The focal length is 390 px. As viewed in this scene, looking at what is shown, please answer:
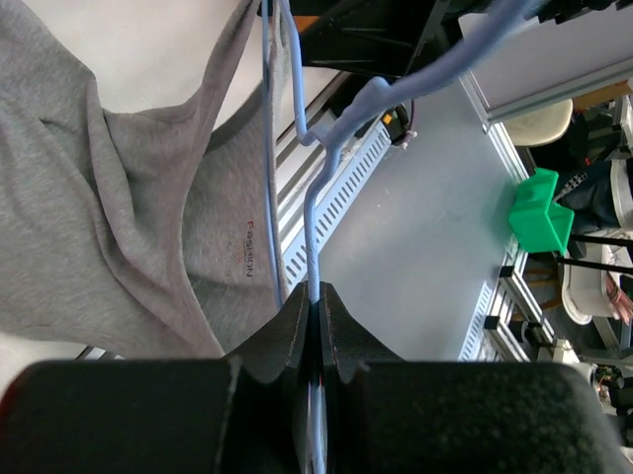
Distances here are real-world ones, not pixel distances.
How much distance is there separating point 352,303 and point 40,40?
0.415 m

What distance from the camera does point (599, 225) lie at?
6.905 ft

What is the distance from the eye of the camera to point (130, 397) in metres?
0.032

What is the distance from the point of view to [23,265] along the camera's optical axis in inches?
11.10

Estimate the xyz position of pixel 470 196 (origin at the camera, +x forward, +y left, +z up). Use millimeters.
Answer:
(746, -292, 91)

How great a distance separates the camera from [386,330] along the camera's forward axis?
54.9 cm

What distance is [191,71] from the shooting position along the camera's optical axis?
1.301 feet

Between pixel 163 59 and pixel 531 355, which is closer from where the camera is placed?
pixel 163 59

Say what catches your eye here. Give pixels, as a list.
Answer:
- blue hanger (313, 227)

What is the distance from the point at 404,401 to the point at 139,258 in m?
0.322

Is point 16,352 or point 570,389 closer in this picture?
point 570,389

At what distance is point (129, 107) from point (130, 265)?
147 mm

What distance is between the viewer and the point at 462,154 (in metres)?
0.747

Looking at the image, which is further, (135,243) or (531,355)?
(531,355)

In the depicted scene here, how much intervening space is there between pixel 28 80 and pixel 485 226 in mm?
738

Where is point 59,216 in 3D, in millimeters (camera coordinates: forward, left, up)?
(302, 204, 21)

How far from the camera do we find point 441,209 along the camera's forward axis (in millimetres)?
675

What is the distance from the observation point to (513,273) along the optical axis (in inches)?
30.57
